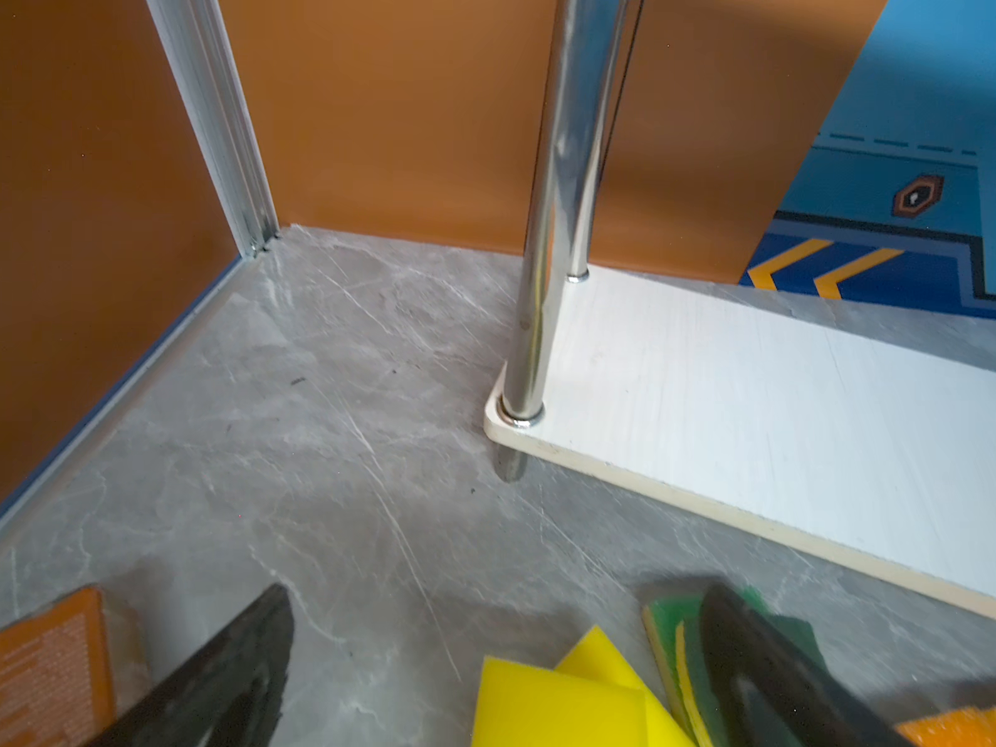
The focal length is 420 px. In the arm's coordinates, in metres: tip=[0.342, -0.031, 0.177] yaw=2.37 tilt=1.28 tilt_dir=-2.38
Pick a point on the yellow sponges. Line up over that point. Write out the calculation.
Yellow sponges: at (561, 703)
Where the gripper would land: (465, 718)
Gap right in the picture ≈ 0.040 m
Gap up in the picture ≈ 0.005 m
Picture right, in the arm's axes = (cos(yaw), sin(yaw)) = (cos(2.37), sin(2.37)) = (-0.717, 0.697)
Picture up, in the arm's axes = (-sin(yaw), cos(yaw)) = (-0.697, -0.717)
Move = gap right * picture right + gap up * picture up = 0.040 * (-0.717, 0.697) + 0.005 * (-0.697, -0.717) = (-0.032, 0.024) m
Goal = tip + move = (0.342, -0.031) + (-0.032, 0.024) = (0.310, -0.007) m
Distance to move = sqrt((-0.032)^2 + 0.024^2) = 0.040 m
Lined up before moving (within 0.02 m)? 0.040 >= 0.02, so no
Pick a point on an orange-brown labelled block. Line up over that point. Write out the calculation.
Orange-brown labelled block: at (47, 672)
Where the gripper would land: (465, 718)
Gap right in the picture ≈ -0.178 m
Gap up in the picture ≈ 0.017 m
Picture right, in the arm's axes = (cos(yaw), sin(yaw)) = (cos(2.37), sin(2.37)) = (-0.717, 0.697)
Picture up, in the arm's axes = (-sin(yaw), cos(yaw)) = (-0.697, -0.717)
Move = gap right * picture right + gap up * picture up = -0.178 * (-0.717, 0.697) + 0.017 * (-0.697, -0.717) = (0.116, -0.136) m
Goal = tip + move = (0.342, -0.031) + (0.116, -0.136) = (0.458, -0.167) m
Distance to move = sqrt(0.116^2 + (-0.136)^2) = 0.179 m
Lined up before moving (within 0.02 m)? 0.179 >= 0.02, so no
